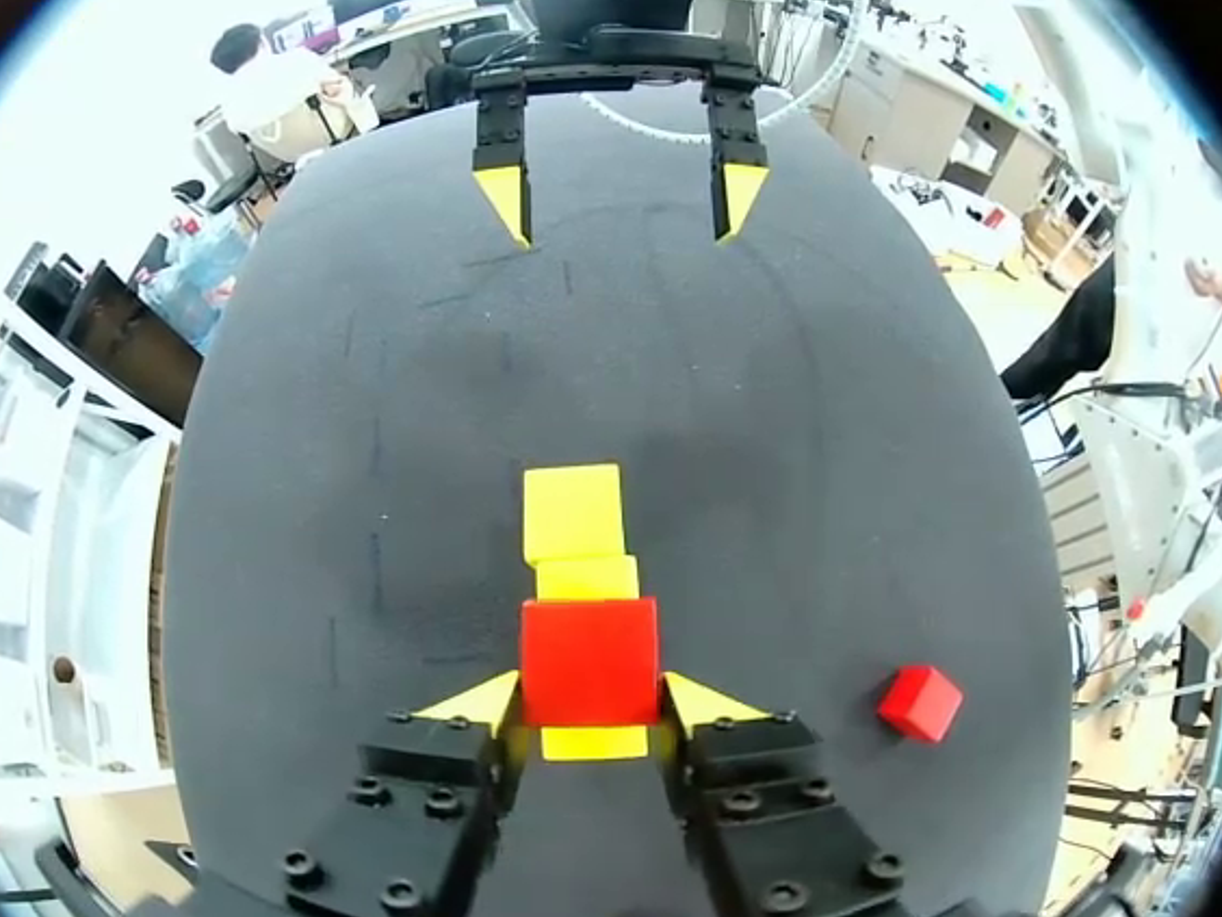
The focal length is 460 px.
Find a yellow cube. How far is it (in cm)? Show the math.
Position in the image: (573, 506)
Opposite edges: (526, 518), (621, 510)
Span in the image = √((621 - 526)² + (518 - 510)²) = 95 px
True span ≈ 3.0 cm
Depth = focal length · true span / span in the image = 460 · 3.0 / 95 = 14.5 cm
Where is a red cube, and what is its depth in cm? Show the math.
Position in the image: (592, 668)
Opposite edges: (523, 662), (657, 662)
Span in the image = 657 - 523 = 134 px
True span ≈ 3.5 cm
Depth = focal length · true span / span in the image = 460 · 3.5 / 134 = 12.0 cm
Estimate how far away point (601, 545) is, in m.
0.138
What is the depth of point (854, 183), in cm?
31.9
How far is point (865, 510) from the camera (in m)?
0.226
